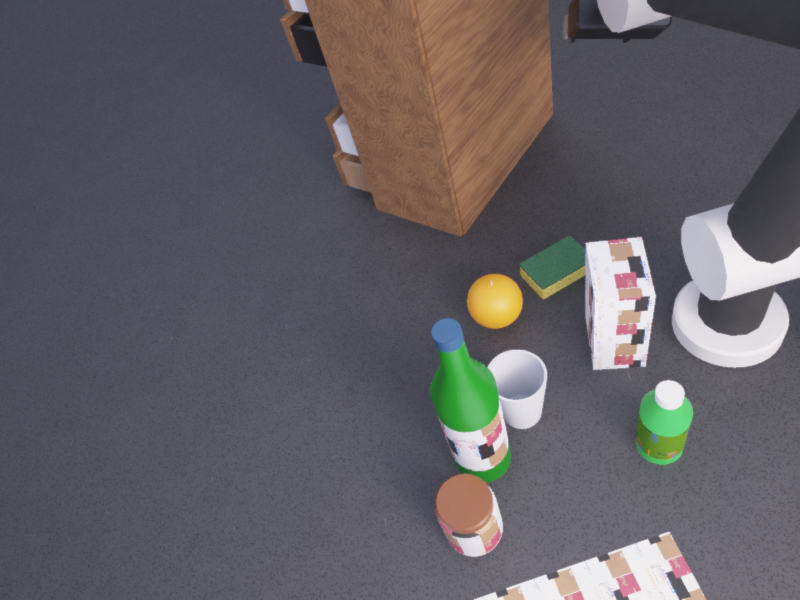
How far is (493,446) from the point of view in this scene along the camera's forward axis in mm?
774

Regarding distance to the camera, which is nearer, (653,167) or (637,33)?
(637,33)

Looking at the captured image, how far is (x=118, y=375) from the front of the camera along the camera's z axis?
3.621 feet

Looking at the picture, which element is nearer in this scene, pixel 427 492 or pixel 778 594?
pixel 778 594

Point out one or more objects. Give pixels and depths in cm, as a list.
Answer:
- bottle [468, 406]: 69.5 cm

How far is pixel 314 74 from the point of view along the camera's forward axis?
5.115 feet

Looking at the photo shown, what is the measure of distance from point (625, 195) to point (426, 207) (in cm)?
34.2

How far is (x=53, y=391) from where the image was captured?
1.115 metres

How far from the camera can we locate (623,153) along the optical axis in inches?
45.66

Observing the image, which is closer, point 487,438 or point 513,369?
point 487,438

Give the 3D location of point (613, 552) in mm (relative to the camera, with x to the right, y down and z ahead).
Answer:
(254, 300, 758)

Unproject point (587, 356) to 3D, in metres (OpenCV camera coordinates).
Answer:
(0.272, 0.082, 0.925)

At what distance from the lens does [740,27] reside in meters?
0.599

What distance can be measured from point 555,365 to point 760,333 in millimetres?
270

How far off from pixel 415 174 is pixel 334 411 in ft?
1.340

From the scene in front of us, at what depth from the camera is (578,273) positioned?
0.999 metres

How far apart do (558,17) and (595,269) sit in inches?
35.83

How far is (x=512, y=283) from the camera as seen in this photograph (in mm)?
953
